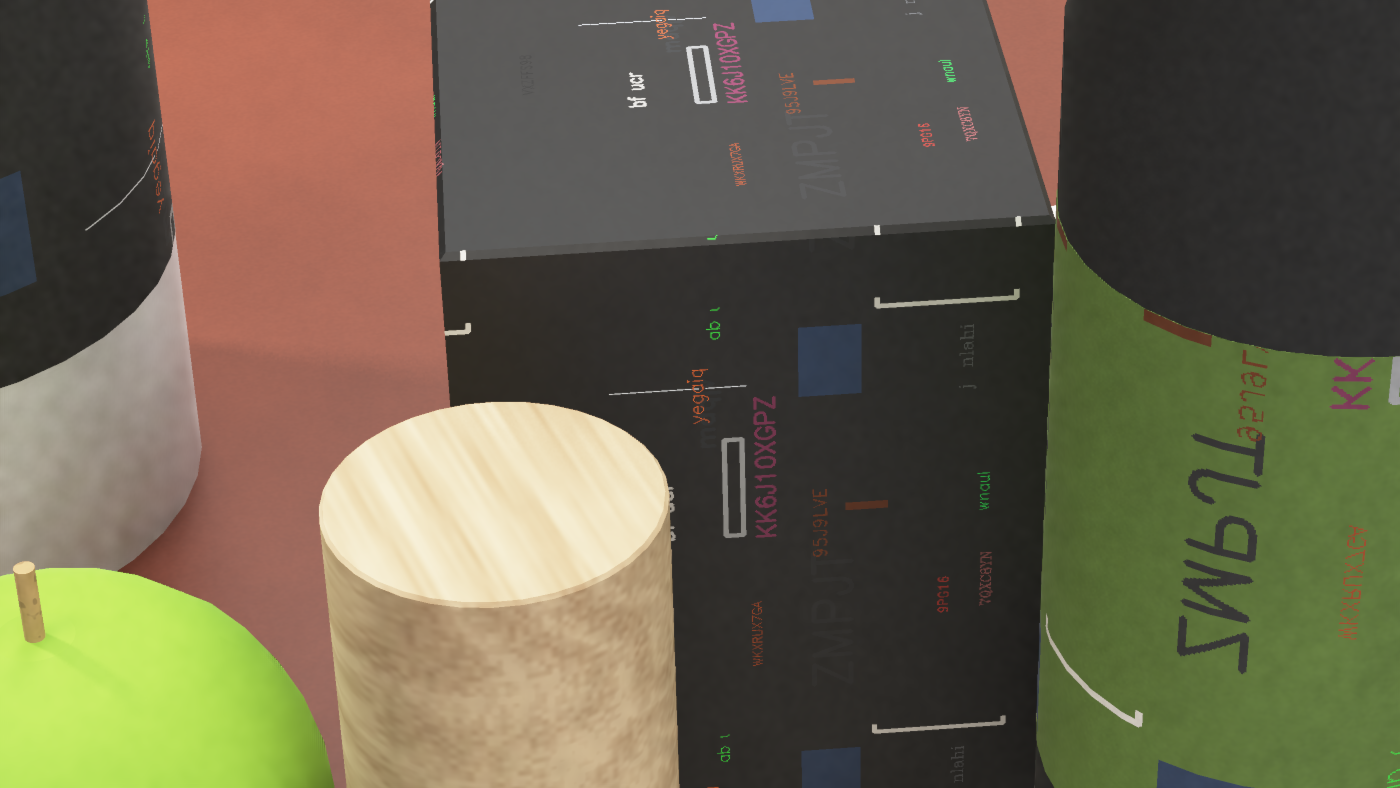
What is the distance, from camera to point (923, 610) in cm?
45.4

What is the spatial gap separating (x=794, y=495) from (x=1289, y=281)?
97 millimetres

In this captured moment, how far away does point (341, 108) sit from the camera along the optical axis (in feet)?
2.126

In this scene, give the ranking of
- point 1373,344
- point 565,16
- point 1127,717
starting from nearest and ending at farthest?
point 1373,344, point 1127,717, point 565,16

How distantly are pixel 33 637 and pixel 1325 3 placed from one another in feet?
0.557

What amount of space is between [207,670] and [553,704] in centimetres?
5.3

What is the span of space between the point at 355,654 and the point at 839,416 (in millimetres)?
74

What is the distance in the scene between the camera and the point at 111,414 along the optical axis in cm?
51.9

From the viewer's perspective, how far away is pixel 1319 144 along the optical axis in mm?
353

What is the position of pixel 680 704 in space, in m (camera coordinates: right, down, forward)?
(-0.003, 0.040, 0.459)

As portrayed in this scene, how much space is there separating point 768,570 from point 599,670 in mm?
62

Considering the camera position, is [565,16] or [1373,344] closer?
[1373,344]

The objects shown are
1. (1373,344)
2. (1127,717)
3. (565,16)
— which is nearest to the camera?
(1373,344)

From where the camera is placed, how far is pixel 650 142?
440 mm

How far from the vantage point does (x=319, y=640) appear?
517 millimetres

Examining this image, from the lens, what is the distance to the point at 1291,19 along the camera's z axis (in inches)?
13.80

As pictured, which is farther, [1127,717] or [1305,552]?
[1127,717]

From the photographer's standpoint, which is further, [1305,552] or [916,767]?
[916,767]

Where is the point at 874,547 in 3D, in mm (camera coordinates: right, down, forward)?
(22, 19, 448)

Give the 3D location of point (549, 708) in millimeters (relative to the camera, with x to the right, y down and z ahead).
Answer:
(-17, 35, 390)

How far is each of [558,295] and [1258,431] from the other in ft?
0.302

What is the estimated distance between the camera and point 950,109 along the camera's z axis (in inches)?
17.51

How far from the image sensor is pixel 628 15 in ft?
1.533
